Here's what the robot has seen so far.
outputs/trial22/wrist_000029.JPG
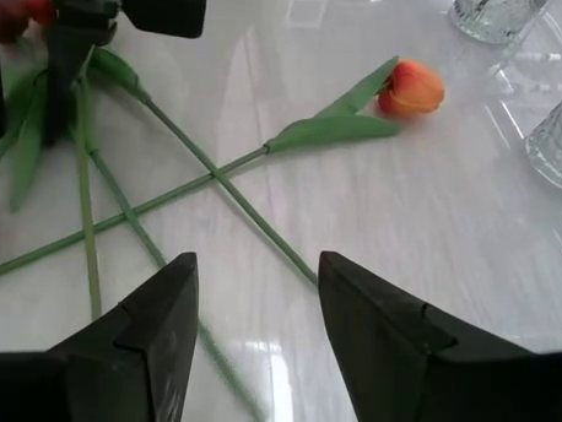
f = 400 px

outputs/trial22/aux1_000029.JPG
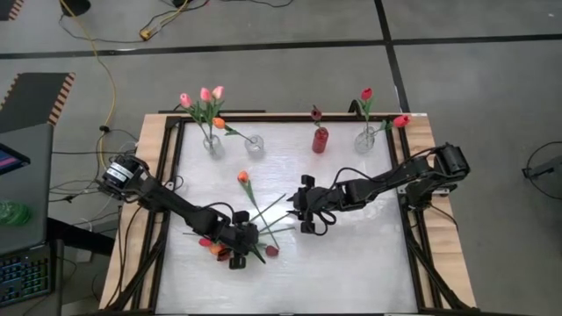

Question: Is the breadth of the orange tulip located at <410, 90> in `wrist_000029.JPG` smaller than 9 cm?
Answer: Yes.

